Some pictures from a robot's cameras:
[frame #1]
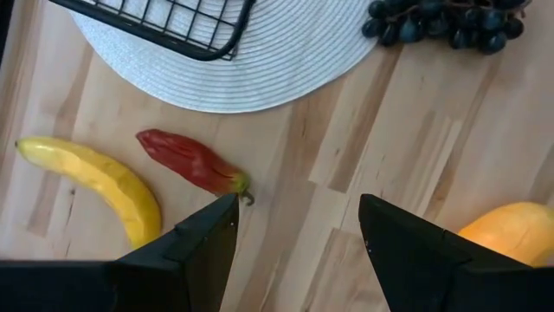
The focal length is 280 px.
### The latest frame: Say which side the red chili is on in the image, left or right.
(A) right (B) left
(B) left

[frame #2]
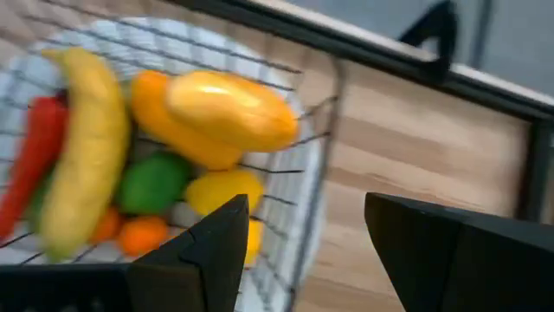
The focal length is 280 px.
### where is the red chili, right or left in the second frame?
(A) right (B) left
(B) left

